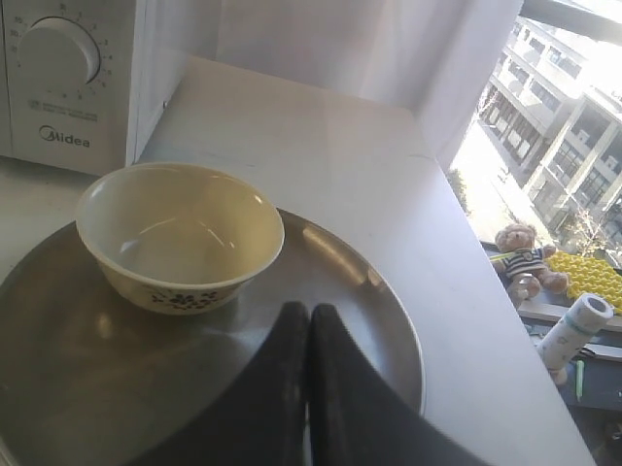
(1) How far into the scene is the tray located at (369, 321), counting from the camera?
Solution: The camera is 33.8 cm from the tray located at (369, 321).
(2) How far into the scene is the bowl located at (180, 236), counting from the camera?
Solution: The camera is 35.4 cm from the bowl located at (180, 236).
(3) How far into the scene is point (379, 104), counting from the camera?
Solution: The camera is 77.1 cm from point (379, 104).
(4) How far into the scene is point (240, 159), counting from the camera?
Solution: The camera is 50.6 cm from point (240, 159).
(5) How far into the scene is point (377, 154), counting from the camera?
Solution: The camera is 60.9 cm from point (377, 154).
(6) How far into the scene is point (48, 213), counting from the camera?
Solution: The camera is 36.3 cm from point (48, 213).
